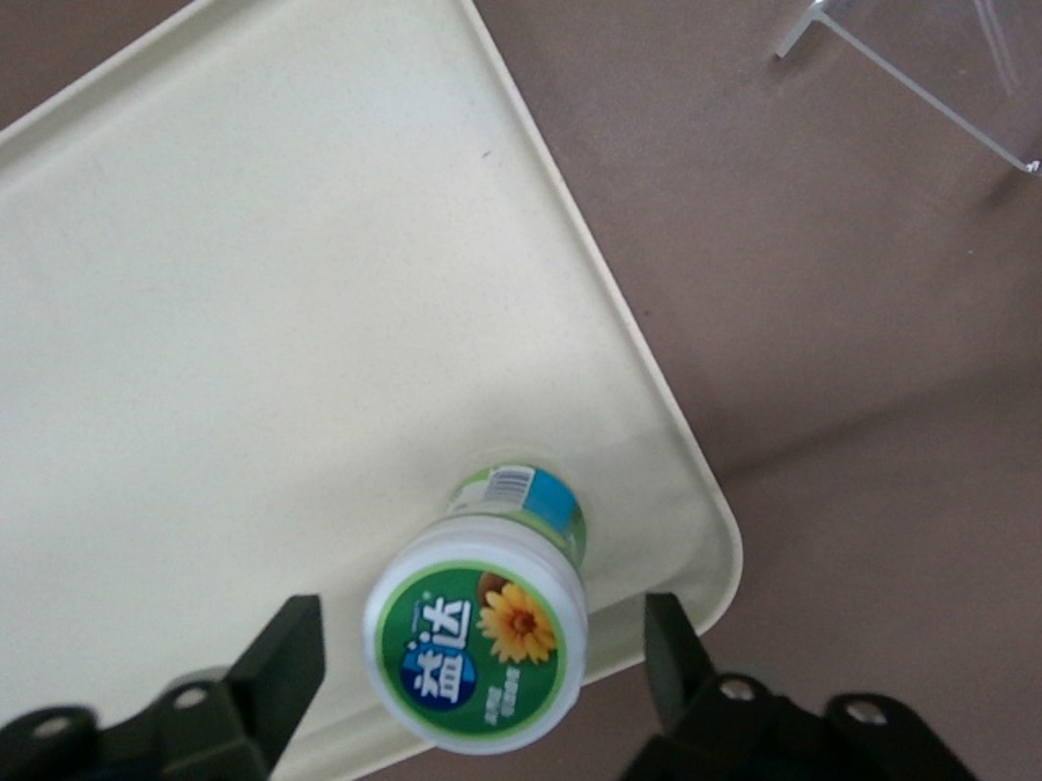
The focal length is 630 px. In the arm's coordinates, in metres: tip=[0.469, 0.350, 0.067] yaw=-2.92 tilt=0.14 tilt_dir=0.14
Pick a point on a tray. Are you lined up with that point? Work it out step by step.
Tray: pixel (310, 288)
Spot straight below the gripper: (488, 606)
Gap right in the picture ≈ -0.075 m
Gap up in the picture ≈ 0.084 m
Picture right, in the arm's axes = (cos(yaw), sin(yaw)) = (cos(-2.92), sin(-2.92)) = (-0.976, -0.220)
Picture up, in the arm's axes = (-sin(yaw), cos(yaw)) = (0.220, -0.976)
Move = gap right * picture right + gap up * picture up = -0.075 * (-0.976, -0.220) + 0.084 * (0.220, -0.976) = (0.092, -0.065) m
New position = tip + move = (0.469, 0.350) + (0.092, -0.065) = (0.561, 0.285) m
Length of the move = sqrt(0.092^2 + (-0.065)^2) = 0.113 m
Lined up (within 0.02 m)? 0.113 >= 0.02, so no
